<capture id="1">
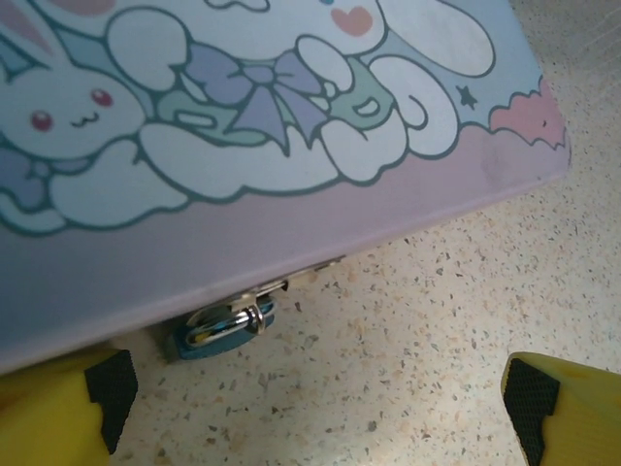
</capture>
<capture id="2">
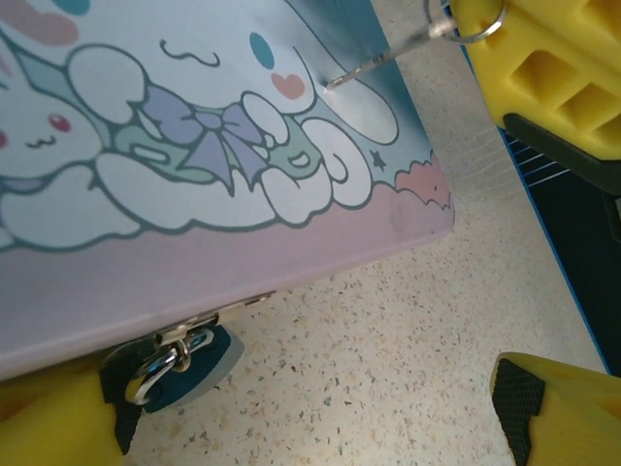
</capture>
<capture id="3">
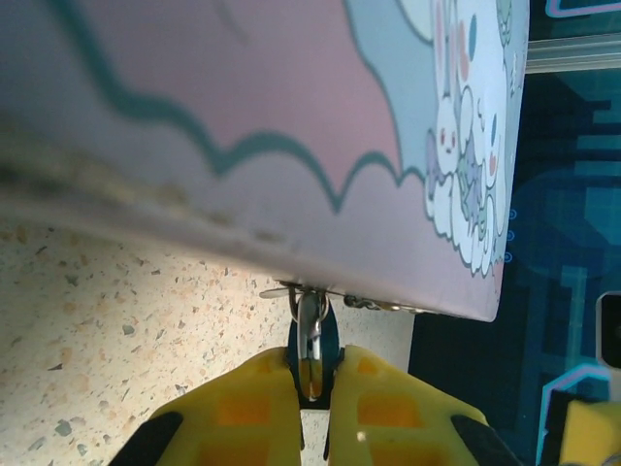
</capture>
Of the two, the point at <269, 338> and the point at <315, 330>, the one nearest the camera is the point at <315, 330>.
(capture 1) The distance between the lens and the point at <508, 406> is 9.1 centimetres.
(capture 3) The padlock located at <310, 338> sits 7.8 centimetres from the camera.
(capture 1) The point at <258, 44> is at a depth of 5.6 centimetres.
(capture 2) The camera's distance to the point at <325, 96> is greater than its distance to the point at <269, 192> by 2.2 centimetres.
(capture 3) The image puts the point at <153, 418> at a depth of 6.1 centimetres.
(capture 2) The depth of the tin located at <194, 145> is 5.5 centimetres.
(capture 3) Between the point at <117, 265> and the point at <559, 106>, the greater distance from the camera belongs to the point at <559, 106>.
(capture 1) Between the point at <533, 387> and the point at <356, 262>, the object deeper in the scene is the point at <356, 262>.
